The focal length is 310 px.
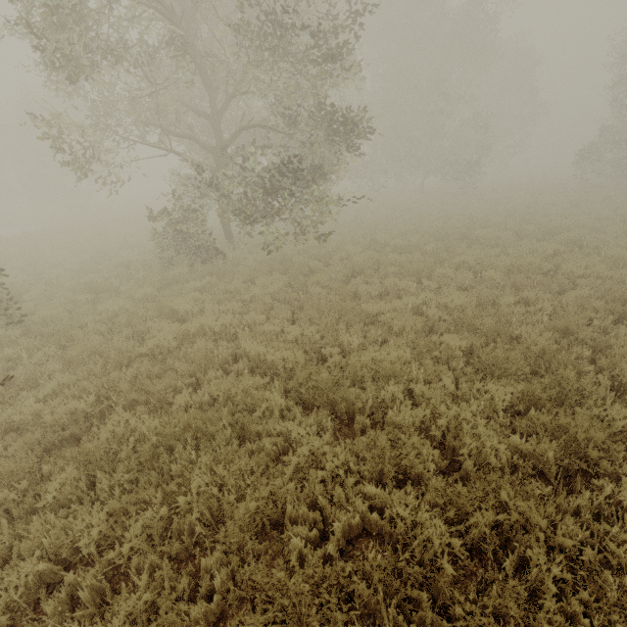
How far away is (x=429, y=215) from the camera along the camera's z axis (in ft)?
58.7

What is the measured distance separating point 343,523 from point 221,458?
5.52 ft

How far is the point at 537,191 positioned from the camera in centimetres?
2548

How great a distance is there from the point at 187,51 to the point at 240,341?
9.11 m

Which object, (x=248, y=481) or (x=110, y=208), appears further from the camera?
(x=110, y=208)

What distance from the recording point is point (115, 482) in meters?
3.90

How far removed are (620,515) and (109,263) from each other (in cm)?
1573

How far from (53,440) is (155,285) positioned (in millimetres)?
6252

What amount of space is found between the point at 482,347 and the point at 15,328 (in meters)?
10.7

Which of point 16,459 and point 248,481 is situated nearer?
point 248,481

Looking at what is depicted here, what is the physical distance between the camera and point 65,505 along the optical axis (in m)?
3.74

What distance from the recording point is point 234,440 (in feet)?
14.4

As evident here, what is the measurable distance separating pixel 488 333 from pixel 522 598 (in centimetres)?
446

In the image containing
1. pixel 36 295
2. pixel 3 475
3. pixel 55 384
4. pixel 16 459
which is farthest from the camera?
pixel 36 295

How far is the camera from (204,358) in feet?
19.2

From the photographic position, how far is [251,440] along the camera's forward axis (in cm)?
464

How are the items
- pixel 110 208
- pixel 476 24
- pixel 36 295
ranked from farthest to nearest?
1. pixel 110 208
2. pixel 476 24
3. pixel 36 295

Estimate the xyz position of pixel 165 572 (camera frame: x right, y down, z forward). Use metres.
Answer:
(-1.35, 2.35, 2.85)

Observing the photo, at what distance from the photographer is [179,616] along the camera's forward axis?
2.72 metres

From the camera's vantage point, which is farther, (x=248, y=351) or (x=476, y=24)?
(x=476, y=24)

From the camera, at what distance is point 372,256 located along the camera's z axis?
1058cm

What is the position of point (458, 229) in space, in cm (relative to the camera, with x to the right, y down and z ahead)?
(657, -381, 1426)
